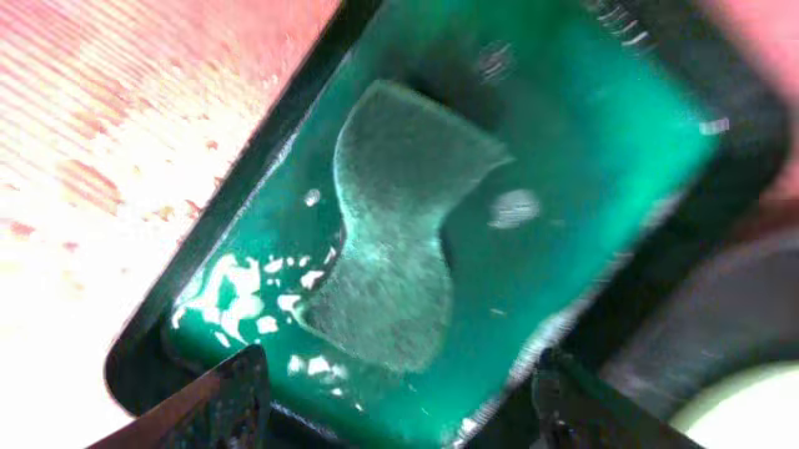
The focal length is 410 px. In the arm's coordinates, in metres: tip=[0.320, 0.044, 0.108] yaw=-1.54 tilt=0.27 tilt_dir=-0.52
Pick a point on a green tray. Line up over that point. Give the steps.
Green tray: pixel (599, 137)
Spot straight below the gripper: (368, 244)
Error right in the image: about 0.113 m
Error up in the image: about 0.053 m
Image right, in the arm's axes = (cos(yaw), sin(yaw)) = (cos(-1.54), sin(-1.54)) = (0.031, -1.000)
Image up, in the arm's axes = (-sin(yaw), cos(yaw)) = (1.000, 0.031)
Move = error right * image right + error up * image up = 0.113 * (0.031, -1.000) + 0.053 * (1.000, 0.031) = (0.057, -0.111) m
Target = tip + move = (0.320, 0.044) + (0.057, -0.111) = (0.377, -0.067) m
Length of the move = sqrt(0.057^2 + (-0.111)^2) = 0.125 m
Lined up to begin with (within 0.02 m)? 0.125 >= 0.02, so no
